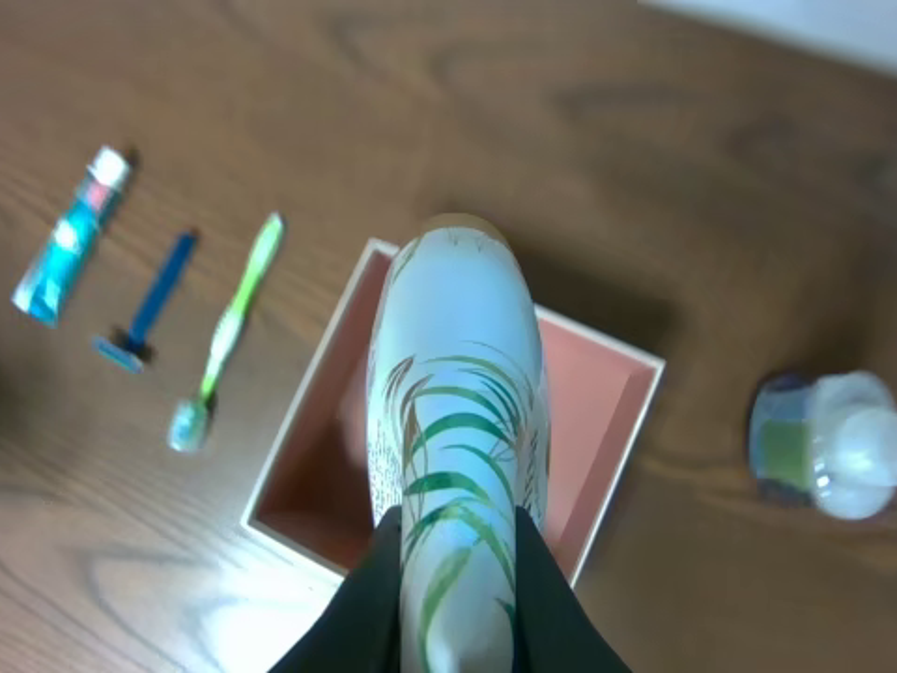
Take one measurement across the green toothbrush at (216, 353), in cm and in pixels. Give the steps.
Actual span ≈ 19.1 cm
Opposite edges: (179, 451), (270, 216)
Span in pixels = √((270 − 179)² + (451 − 216)²) = 252 px
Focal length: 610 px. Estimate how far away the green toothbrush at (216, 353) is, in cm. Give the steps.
Depth = focal length × actual span / span in pixels = 610 × 19.1 / 252 = 46.2 cm
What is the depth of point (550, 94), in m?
0.467
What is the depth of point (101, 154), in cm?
47.8
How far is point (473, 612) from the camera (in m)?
0.065
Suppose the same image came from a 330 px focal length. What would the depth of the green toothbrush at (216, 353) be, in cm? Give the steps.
Depth = focal length × actual span / span in pixels = 330 × 19.1 / 252 = 25.0 cm
